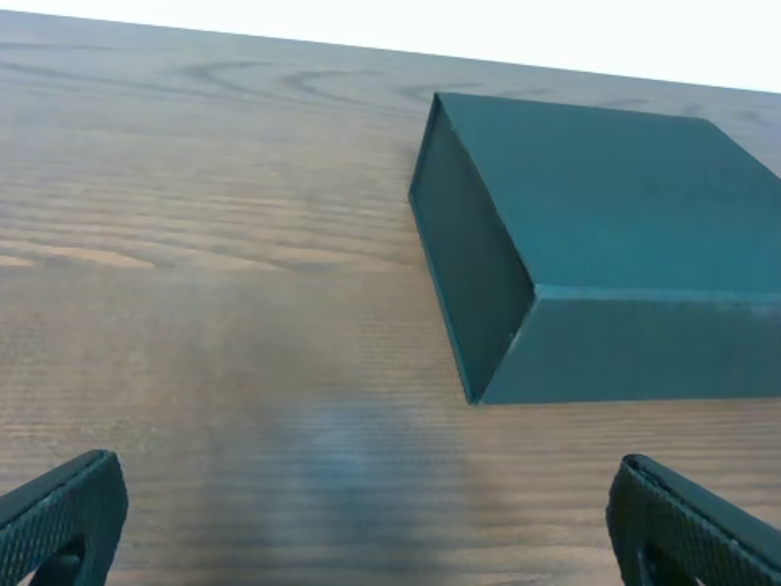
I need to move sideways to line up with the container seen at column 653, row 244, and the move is 133 millimetres to the right.
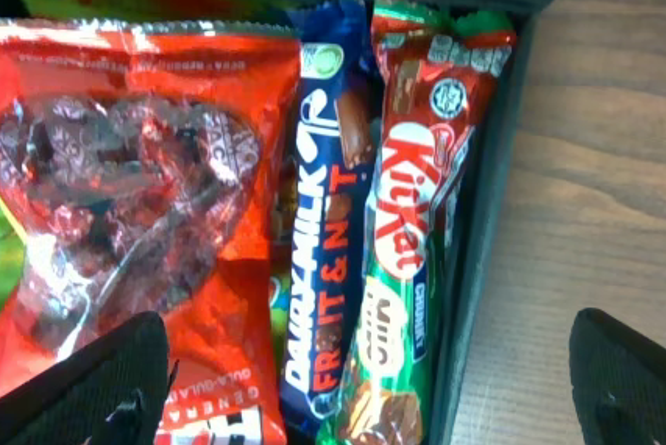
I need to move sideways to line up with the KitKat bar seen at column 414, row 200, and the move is 13 millimetres to the right.
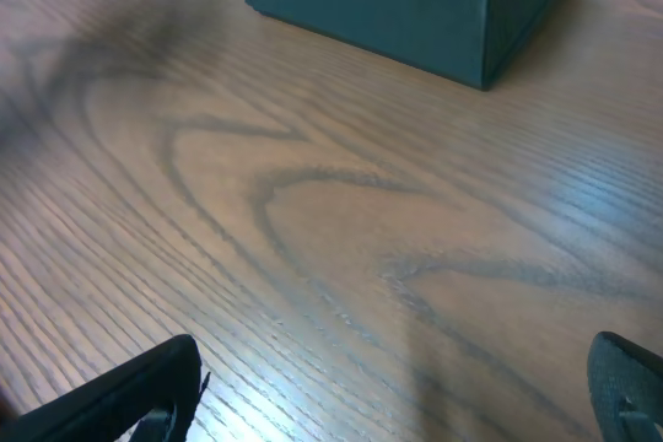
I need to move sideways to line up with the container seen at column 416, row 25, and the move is 15 millimetres to the right.
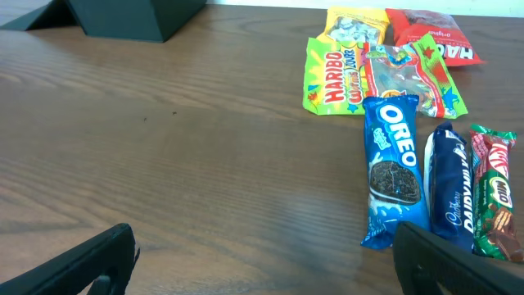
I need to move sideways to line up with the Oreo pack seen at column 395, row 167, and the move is 109 millimetres to the right.
